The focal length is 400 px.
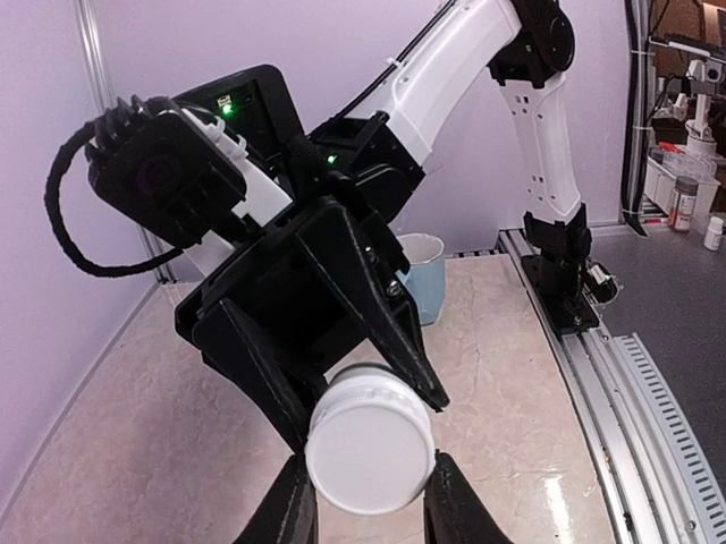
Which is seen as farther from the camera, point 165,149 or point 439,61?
point 439,61

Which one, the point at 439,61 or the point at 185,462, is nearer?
the point at 439,61

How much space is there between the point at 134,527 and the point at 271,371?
1.231ft

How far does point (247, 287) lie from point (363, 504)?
0.10m

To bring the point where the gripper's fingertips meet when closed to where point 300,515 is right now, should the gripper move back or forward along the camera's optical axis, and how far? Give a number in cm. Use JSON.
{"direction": "back", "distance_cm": 2.0}

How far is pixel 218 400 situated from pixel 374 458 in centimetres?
46.6

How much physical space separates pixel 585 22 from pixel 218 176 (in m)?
0.73

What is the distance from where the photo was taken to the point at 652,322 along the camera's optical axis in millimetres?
468

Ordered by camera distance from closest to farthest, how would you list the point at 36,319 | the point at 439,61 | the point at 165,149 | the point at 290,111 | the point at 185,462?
the point at 165,149 < the point at 290,111 < the point at 439,61 < the point at 185,462 < the point at 36,319

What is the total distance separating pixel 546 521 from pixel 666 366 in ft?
0.87

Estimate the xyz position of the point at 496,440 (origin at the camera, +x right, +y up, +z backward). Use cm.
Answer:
(13.8, -17.5, -37.8)

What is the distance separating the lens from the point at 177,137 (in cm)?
10.3

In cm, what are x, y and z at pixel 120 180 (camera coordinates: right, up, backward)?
(-7.1, 2.7, -10.0)

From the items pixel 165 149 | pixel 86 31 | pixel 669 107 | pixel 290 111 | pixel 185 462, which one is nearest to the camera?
pixel 165 149

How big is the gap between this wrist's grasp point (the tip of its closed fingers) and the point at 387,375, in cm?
2.6

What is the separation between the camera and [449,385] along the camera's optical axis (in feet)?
1.49

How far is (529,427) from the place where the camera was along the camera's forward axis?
383 millimetres

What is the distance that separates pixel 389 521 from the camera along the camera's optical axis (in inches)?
12.61

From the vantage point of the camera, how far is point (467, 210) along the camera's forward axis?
2.469 feet

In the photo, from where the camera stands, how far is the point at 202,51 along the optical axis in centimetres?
60.4

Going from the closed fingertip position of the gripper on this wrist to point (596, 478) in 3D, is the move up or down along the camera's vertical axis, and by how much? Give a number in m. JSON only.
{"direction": "down", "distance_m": 0.151}

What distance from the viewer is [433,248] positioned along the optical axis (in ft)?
1.74

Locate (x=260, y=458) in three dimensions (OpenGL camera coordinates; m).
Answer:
(-0.114, -0.205, -0.400)

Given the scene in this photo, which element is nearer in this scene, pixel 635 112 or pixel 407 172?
pixel 407 172

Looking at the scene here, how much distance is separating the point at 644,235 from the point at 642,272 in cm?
14.8

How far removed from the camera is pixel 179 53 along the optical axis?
1.986 ft

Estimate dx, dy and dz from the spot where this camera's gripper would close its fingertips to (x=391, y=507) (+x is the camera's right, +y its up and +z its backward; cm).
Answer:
(0.5, -0.2, 1.5)
